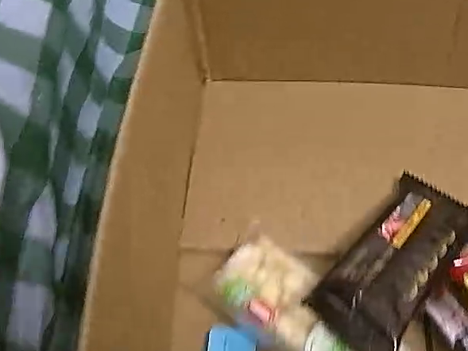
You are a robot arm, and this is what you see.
Query: Compared with the left side of the image, does the right side show less or more of the black bar at (394, 283)?
A. more
B. less
Result: A. more
Query: To tow the open cardboard box at (402, 28) closer to the centre of the photo, which side of it should the rope be tied to, left or right?
A. right
B. left
Result: B. left
Query: If the image were flipped left-to-right, on which side of the pale nut bar at (291, 314) would the black bar at (394, 283) be, left or right?
A. left
B. right
Result: A. left
